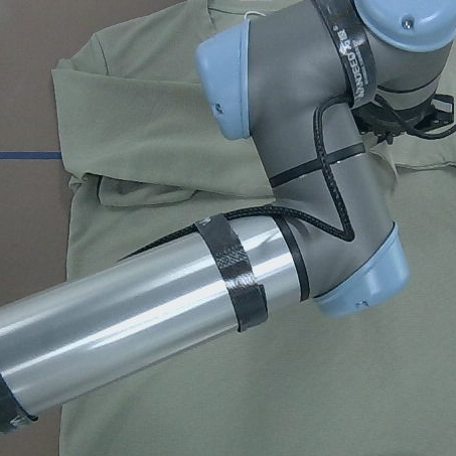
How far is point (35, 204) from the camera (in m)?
0.872
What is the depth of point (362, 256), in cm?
49.0
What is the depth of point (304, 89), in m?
0.485
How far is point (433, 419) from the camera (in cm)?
78.5
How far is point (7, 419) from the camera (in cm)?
43.9
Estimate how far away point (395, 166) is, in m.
0.887
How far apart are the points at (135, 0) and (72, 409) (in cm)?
56.0
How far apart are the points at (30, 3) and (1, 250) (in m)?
0.363
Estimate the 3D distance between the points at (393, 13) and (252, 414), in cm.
48.2
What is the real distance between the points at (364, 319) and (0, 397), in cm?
47.8
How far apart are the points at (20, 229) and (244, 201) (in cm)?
27.5
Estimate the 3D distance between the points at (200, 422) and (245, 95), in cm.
42.6
